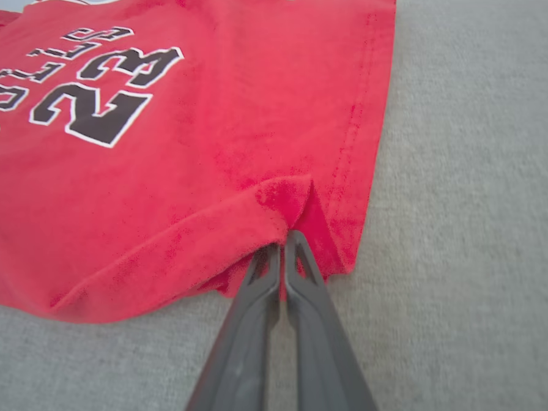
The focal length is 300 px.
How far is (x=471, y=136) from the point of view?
14.3cm

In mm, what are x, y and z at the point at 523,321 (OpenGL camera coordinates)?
(89, -41, -99)

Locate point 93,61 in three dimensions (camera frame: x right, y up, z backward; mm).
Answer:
(-127, 101, -215)

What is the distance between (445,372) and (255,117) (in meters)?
0.136

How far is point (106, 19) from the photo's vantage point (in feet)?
0.869

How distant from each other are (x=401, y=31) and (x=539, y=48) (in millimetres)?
91

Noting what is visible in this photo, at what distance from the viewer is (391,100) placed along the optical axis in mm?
163

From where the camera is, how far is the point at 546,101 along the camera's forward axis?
0.152 metres

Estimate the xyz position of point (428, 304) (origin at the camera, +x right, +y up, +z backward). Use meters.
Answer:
(0.057, -0.036, -0.107)

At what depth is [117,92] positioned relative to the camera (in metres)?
0.188

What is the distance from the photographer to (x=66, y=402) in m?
0.108

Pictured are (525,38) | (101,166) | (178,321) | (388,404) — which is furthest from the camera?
(525,38)

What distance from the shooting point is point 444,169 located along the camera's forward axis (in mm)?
134

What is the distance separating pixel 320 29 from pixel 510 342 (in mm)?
197

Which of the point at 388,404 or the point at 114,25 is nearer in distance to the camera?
the point at 388,404

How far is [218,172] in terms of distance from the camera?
142mm

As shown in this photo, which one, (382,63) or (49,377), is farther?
(382,63)

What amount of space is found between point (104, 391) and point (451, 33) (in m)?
0.279

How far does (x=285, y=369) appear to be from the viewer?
4.02 inches

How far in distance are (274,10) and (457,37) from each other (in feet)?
0.430

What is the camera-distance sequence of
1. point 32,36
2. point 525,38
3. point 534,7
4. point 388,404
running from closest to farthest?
1. point 388,404
2. point 525,38
3. point 534,7
4. point 32,36

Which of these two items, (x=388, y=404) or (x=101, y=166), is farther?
(x=101, y=166)

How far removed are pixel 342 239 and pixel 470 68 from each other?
5.69 inches
